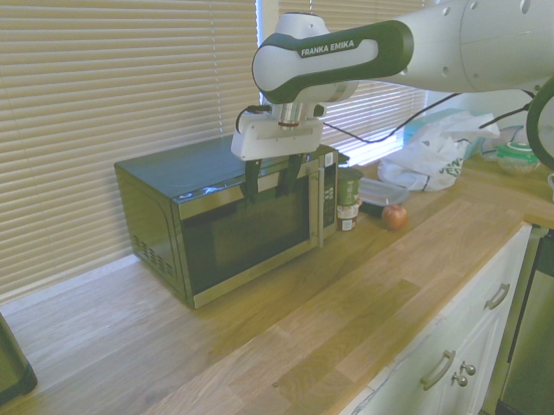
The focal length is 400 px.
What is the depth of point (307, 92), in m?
0.587
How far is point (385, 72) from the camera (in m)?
0.471
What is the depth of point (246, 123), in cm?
68.8
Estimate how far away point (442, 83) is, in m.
0.469
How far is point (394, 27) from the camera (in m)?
0.452
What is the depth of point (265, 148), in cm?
73.6
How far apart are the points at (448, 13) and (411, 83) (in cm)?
8.3
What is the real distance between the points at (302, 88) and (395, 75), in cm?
13.8
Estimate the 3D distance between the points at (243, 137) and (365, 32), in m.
0.296
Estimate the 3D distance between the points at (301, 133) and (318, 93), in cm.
18.5
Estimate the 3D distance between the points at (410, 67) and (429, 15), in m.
0.059
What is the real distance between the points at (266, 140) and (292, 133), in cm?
6.5
